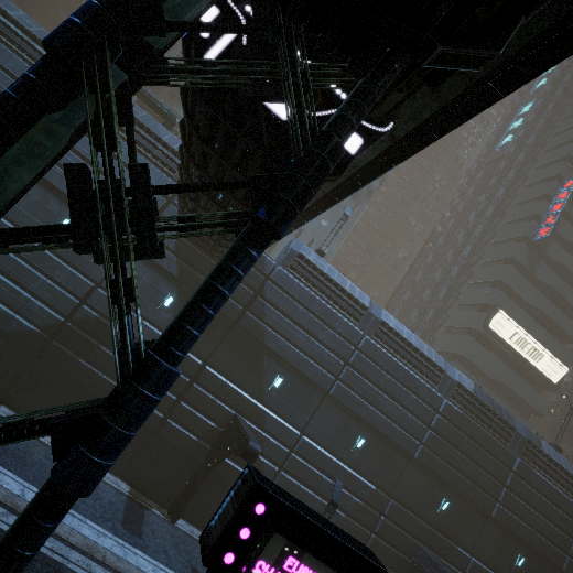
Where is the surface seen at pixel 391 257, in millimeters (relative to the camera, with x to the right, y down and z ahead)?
(18474, -5317, 63946)

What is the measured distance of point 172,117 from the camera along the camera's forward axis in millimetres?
19584

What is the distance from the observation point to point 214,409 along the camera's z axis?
53.9ft

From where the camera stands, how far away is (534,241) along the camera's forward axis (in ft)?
128

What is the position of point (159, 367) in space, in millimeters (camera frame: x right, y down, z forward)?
(-1177, 739, 3195)

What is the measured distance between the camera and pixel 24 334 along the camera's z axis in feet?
46.5

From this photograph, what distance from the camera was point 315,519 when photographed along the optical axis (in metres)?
4.73

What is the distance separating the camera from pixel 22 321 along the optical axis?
1419 centimetres

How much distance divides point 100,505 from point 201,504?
4.92 metres

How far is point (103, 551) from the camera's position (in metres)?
10.8

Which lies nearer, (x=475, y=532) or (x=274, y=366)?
(x=274, y=366)

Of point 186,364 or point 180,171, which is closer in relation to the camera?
point 180,171

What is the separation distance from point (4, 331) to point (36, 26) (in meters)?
14.3

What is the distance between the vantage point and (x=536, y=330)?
1506 inches

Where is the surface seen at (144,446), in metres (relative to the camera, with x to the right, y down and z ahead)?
(-6.36, 7.12, 15.61)

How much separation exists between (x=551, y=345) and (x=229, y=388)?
122ft

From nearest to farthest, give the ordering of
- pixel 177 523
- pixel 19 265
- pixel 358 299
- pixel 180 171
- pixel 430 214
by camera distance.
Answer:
pixel 180 171 → pixel 19 265 → pixel 177 523 → pixel 358 299 → pixel 430 214

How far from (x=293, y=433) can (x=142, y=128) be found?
1665cm

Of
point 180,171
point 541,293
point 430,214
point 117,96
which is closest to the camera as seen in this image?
point 117,96

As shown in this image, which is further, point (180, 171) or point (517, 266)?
point (517, 266)

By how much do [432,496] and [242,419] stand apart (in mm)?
11590

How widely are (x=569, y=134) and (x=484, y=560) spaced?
153ft

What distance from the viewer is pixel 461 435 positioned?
67.4 feet
